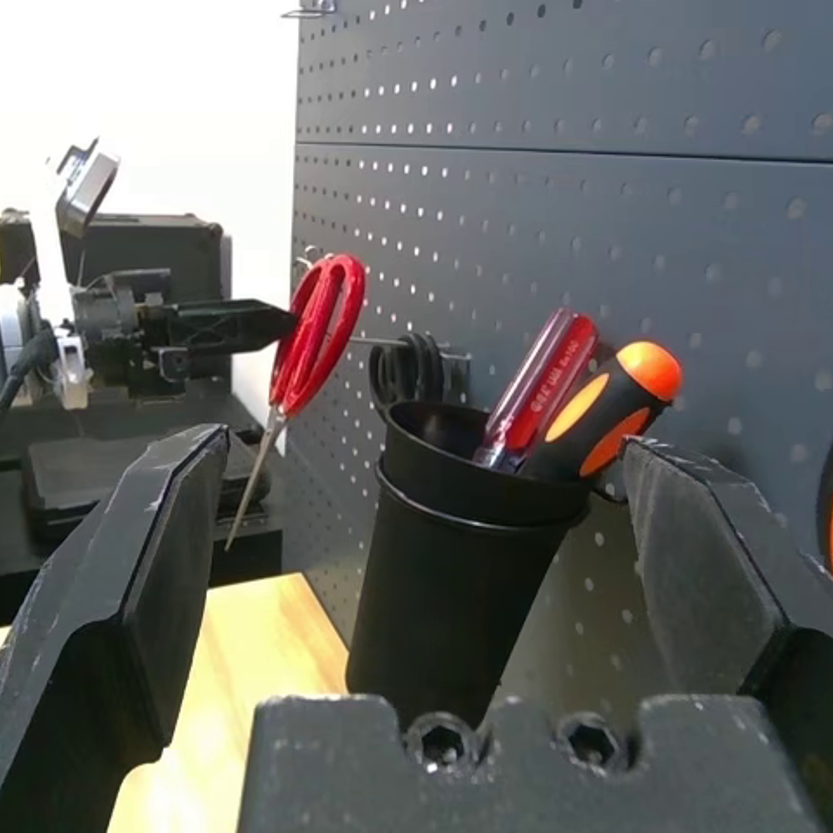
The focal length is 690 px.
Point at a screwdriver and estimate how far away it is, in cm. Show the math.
Pixel: (629, 391)
Opposite edges: (546, 479), (667, 352)
Size in the image = sqrt((667 - 546)^2 + (479 - 352)^2) = 175 px
Real size: about 5.7 cm
Depth = focal length * real size / size in the image = 690 * 5.7 / 175 = 22.5 cm
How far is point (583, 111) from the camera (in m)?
0.297
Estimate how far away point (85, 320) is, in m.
0.326
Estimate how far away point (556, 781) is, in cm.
5.3
